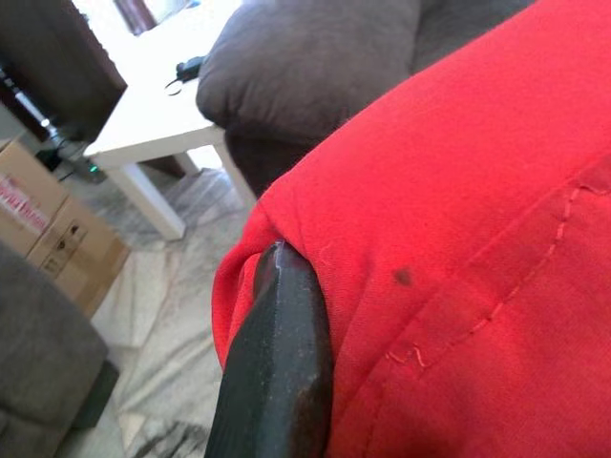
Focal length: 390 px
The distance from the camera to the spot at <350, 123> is 83 millimetres.
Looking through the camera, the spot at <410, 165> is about 67 millimetres away.
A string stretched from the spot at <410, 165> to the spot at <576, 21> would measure 42 millimetres.
